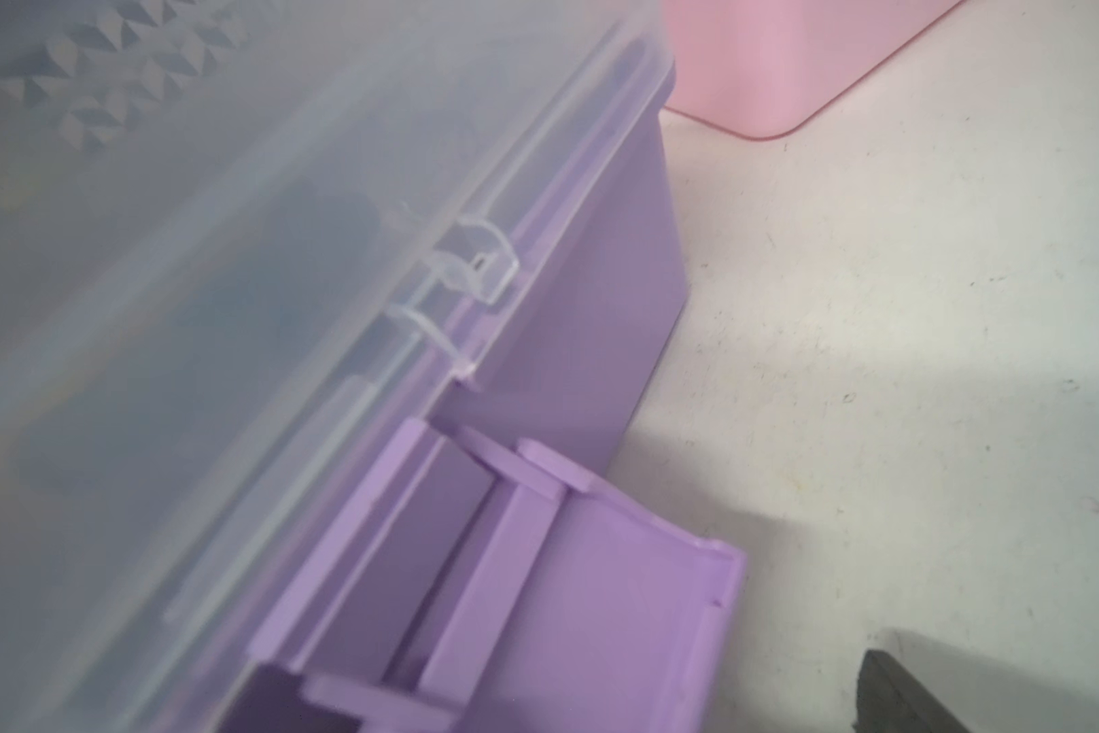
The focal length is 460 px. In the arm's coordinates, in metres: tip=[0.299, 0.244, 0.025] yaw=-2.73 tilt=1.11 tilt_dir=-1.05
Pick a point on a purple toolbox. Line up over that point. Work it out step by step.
Purple toolbox: at (318, 307)
Where the gripper would land: (654, 693)
Gap right in the picture ≈ -0.031 m
Gap up in the picture ≈ 0.032 m
Picture right, in the arm's axes = (cos(yaw), sin(yaw)) = (cos(-2.73), sin(-2.73)) = (-0.916, -0.400)
Picture up, in the arm's axes = (-sin(yaw), cos(yaw)) = (0.400, -0.916)
Move = gap right × picture right + gap up × picture up = -0.031 × (-0.916, -0.400) + 0.032 × (0.400, -0.916) = (0.041, -0.017) m
New position = tip + move = (0.299, 0.244) + (0.041, -0.017) = (0.340, 0.227) m
Length of the move = √(0.041² + (-0.017)²) = 0.044 m
Already lined up (within 0.02 m)? 0.044 ≥ 0.02, so no
